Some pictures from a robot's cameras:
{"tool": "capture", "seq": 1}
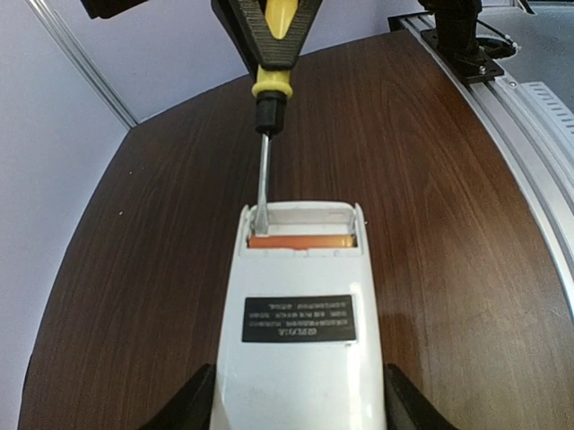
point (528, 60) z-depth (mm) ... 313
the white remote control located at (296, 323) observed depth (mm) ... 94
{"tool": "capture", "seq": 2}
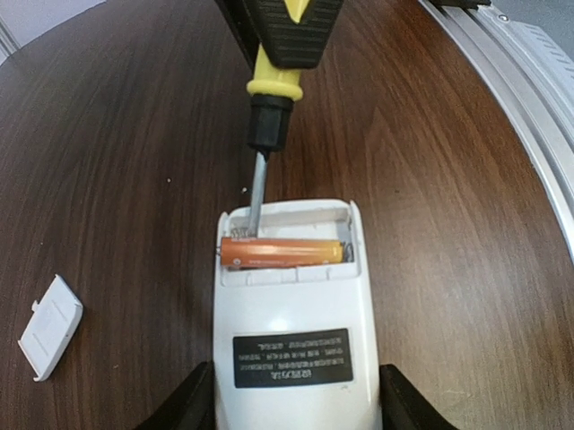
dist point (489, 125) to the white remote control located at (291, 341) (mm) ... 154
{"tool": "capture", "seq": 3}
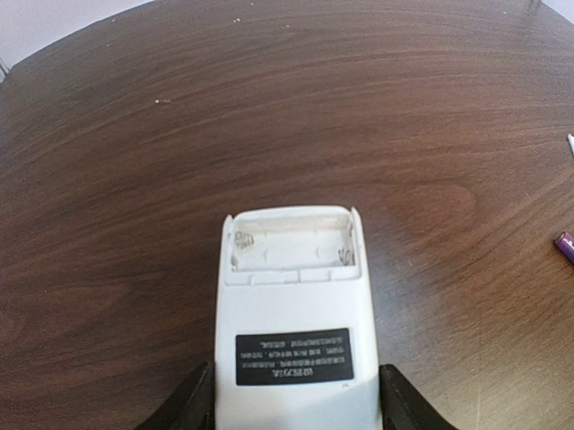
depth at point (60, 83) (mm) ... 231
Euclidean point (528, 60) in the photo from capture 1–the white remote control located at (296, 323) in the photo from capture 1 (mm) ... 498
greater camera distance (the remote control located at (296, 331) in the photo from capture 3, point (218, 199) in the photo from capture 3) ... point (218, 199) in the photo from capture 3
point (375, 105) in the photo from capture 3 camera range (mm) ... 183
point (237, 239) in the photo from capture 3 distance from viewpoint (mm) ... 116
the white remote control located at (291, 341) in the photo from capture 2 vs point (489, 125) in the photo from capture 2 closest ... white remote control located at (291, 341) in the photo from capture 2
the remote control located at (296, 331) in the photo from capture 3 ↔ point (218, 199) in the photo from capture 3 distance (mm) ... 85
